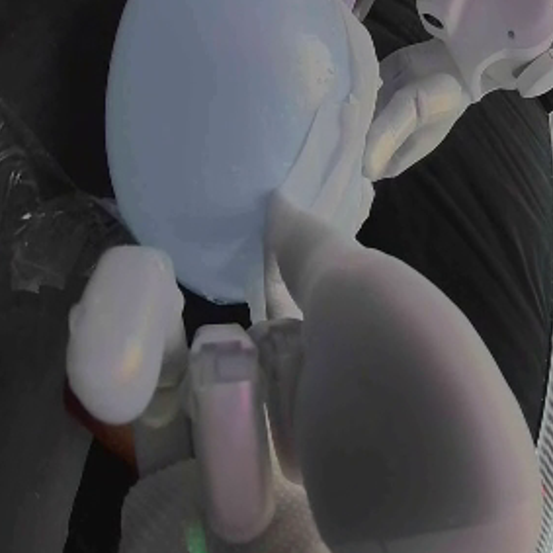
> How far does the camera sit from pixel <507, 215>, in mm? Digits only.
1006
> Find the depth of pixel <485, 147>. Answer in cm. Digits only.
104.4
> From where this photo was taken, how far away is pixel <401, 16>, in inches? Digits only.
41.2
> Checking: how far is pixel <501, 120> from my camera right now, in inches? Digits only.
45.3
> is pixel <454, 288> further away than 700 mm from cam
yep
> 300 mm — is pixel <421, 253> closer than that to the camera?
nope
